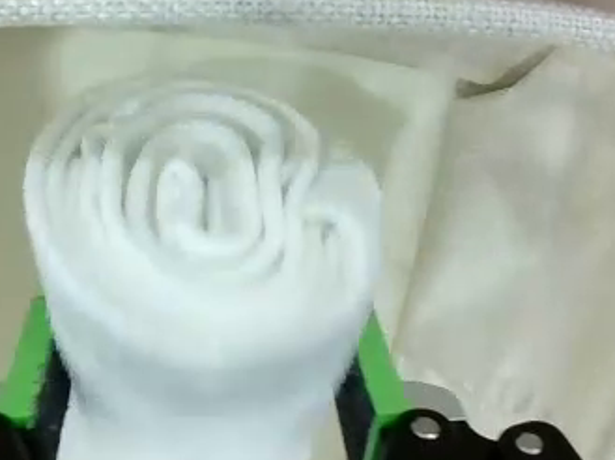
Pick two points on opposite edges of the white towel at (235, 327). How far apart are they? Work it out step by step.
True size ≈ 5.4 cm
Endpoints: (53, 327), (361, 327)
Size in the image = 361 - 53 = 308 px
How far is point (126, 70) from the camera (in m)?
0.211
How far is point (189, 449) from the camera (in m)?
0.122
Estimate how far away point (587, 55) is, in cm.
18.2
